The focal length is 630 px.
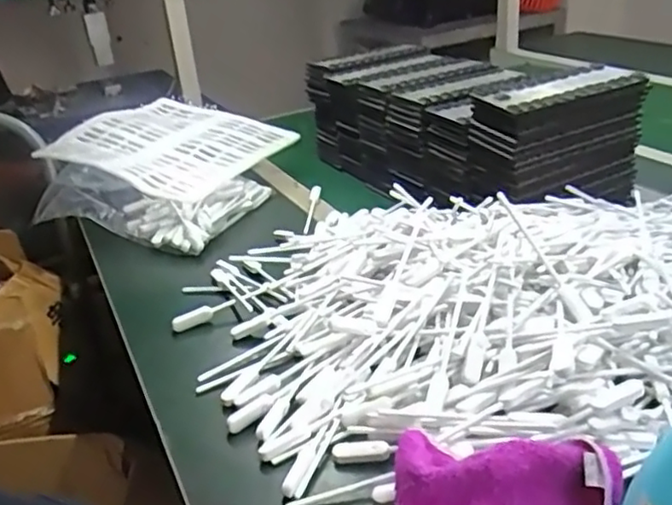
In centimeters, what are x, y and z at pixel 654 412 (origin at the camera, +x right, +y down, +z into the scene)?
(25.3, 12.7, 50.4)

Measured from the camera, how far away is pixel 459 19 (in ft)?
7.513

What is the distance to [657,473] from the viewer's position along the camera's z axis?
0.351 m

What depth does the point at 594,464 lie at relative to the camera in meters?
0.401

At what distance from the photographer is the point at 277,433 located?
0.529m

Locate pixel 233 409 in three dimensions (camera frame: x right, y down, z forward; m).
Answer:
(-0.091, 0.139, 0.562)

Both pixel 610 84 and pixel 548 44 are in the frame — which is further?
pixel 548 44

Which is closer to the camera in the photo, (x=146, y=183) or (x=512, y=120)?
(x=512, y=120)

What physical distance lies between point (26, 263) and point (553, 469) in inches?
34.84

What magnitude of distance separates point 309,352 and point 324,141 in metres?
0.561

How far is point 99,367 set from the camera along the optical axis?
3.993 feet

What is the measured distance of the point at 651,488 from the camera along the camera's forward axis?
35.5 cm

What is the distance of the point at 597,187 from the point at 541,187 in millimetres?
96

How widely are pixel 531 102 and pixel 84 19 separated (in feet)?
4.002

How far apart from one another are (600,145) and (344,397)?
0.446 meters

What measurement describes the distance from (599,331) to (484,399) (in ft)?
0.363

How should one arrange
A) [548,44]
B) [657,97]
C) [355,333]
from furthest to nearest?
[548,44] > [657,97] > [355,333]

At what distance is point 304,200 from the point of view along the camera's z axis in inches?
37.72

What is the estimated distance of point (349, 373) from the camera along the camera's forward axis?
0.567 meters

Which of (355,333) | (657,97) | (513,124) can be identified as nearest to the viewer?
(355,333)

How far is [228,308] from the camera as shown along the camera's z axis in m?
0.702

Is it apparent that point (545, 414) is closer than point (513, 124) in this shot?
Yes

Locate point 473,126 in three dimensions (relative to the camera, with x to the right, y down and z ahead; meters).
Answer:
(0.162, -0.148, 0.747)
